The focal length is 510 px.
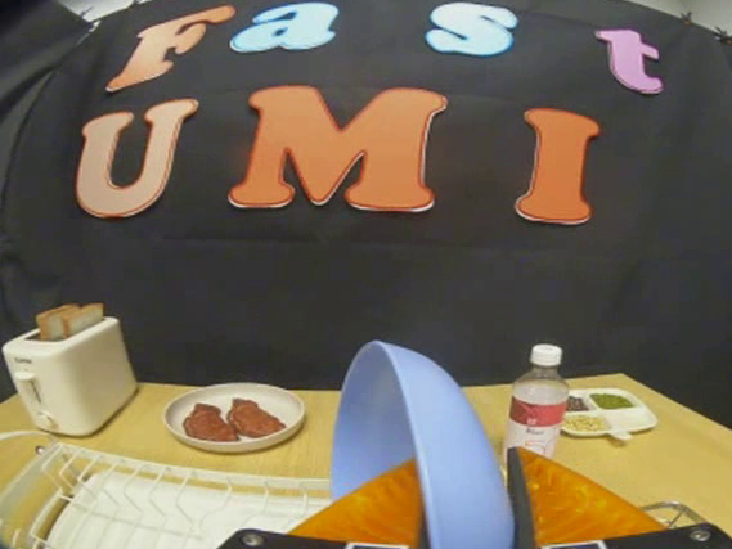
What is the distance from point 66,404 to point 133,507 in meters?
0.21

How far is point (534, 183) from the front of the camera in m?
0.69

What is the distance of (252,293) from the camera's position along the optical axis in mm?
702

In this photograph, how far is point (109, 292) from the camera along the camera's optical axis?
70.4 centimetres

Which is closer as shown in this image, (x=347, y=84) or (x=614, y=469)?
(x=614, y=469)

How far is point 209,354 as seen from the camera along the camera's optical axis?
0.71 m

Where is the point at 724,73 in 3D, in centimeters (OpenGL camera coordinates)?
(64.3, 43.7, -65.2)

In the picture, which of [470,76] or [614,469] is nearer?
[614,469]

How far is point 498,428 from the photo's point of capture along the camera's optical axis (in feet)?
1.81

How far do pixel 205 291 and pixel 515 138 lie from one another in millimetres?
502

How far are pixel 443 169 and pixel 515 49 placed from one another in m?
0.24

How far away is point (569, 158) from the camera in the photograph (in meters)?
0.68

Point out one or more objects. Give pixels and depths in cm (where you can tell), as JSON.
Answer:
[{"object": "blue plate", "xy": [457, 489]}, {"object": "dish rack", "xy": [144, 516], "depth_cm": 35.0}]

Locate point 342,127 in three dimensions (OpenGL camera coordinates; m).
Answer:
(-0.039, 0.212, -0.681)

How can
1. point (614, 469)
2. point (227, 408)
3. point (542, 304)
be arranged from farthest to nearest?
point (542, 304) > point (227, 408) > point (614, 469)

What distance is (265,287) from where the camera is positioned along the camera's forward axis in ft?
2.30

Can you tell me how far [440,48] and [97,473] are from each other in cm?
70.9

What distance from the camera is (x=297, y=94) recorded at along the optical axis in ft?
2.22
